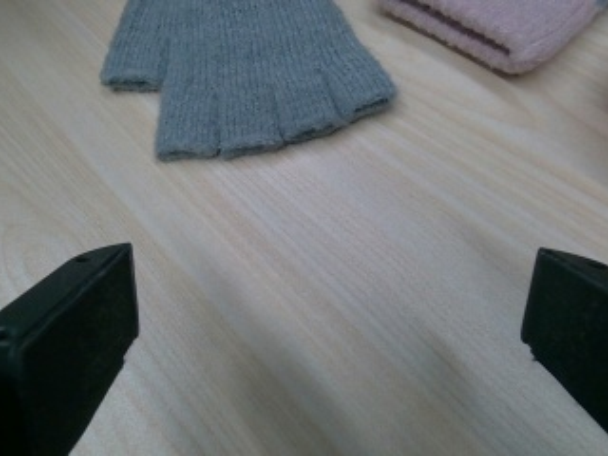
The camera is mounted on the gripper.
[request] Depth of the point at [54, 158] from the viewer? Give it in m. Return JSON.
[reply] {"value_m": 0.16}
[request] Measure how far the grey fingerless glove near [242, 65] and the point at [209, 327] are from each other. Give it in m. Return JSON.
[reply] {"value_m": 0.11}
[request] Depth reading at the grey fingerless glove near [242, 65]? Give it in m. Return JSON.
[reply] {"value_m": 0.17}
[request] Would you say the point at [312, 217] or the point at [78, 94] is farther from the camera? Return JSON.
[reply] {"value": "point at [78, 94]"}
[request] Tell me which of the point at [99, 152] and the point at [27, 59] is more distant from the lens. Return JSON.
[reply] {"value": "point at [27, 59]"}
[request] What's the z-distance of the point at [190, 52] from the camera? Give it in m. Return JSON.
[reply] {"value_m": 0.18}
